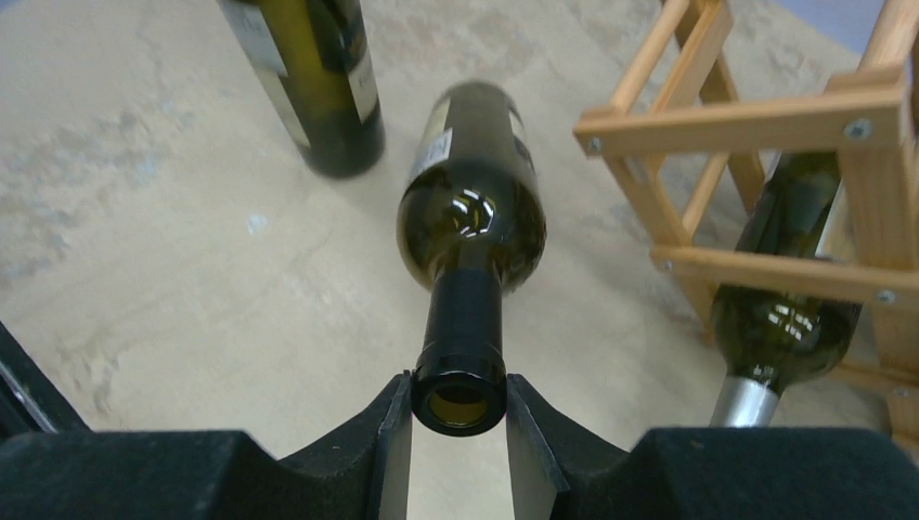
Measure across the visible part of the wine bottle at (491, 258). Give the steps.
True span ≈ 5.8 cm
Edges: (402, 258), (540, 258)
Span in pixels = 540 − 402 = 138 px
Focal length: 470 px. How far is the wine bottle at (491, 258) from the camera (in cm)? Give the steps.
Depth = focal length × true span / span in pixels = 470 × 5.8 / 138 = 19.8 cm
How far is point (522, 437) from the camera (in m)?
0.087
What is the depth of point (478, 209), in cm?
18.4
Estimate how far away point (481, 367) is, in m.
0.135
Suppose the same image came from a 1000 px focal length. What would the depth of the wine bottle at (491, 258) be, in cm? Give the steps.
Depth = focal length × true span / span in pixels = 1000 × 5.8 / 138 = 42.0 cm
